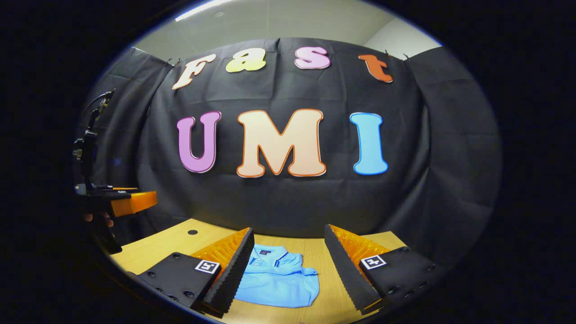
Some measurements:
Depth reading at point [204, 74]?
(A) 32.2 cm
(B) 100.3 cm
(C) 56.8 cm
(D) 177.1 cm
(C) 56.8 cm
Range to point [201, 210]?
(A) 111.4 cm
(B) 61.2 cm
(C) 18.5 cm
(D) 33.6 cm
(B) 61.2 cm
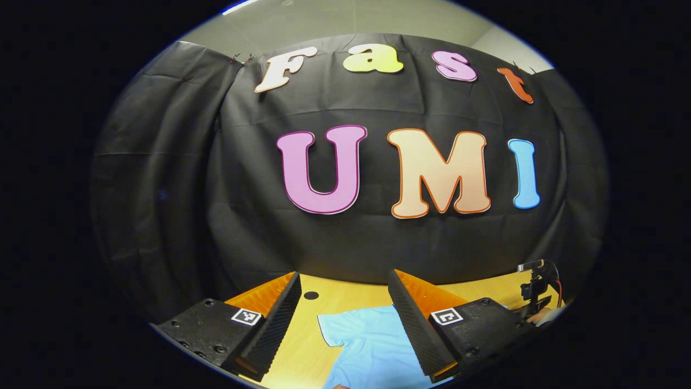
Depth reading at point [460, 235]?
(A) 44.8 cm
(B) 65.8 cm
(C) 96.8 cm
(A) 44.8 cm
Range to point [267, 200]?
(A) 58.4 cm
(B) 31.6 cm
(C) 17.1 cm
(A) 58.4 cm
